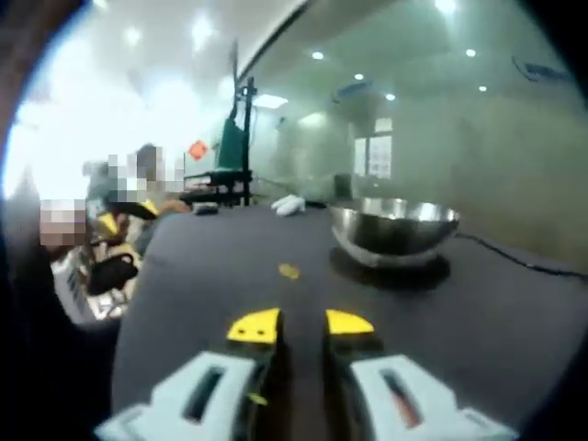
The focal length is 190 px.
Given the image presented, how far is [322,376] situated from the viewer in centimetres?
10.2

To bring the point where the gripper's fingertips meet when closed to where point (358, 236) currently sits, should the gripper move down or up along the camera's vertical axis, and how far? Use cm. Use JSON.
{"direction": "up", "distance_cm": 3.9}

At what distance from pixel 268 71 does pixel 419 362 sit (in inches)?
75.44

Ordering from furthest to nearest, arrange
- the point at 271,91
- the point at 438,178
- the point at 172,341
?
the point at 271,91 → the point at 438,178 → the point at 172,341

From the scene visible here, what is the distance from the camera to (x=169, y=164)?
9.074ft

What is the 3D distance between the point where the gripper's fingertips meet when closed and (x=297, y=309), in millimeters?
65

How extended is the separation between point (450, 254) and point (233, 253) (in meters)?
0.410

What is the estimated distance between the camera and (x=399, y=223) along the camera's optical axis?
0.572 feet

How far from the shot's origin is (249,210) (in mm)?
761

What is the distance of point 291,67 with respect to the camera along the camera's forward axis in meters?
1.024

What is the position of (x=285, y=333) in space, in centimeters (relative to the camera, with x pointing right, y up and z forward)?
(-1.5, -9.6, 14.6)

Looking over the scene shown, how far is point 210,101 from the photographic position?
2.631 metres

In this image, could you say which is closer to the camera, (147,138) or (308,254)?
(308,254)

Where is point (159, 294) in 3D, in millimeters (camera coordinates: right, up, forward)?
(-176, -89, 178)

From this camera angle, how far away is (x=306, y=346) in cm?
13.1

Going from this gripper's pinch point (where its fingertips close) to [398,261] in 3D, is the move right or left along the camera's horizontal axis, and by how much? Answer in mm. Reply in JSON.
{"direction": "right", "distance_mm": 98}

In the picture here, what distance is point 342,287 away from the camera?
0.221m

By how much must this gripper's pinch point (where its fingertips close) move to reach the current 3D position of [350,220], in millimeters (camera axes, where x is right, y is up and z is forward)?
(43, 58, 86)

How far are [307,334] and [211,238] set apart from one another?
333mm

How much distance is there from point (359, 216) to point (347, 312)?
0.332 feet

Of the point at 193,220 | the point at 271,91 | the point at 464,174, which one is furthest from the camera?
the point at 271,91

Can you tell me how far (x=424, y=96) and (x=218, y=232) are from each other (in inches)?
30.01

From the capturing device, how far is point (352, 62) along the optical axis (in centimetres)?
63.4

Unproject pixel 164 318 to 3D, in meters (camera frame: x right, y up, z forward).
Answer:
(-0.140, -0.098, 0.141)

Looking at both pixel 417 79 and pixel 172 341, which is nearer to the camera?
pixel 172 341

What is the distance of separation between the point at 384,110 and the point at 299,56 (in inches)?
32.95

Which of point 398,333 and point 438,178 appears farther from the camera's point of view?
point 438,178
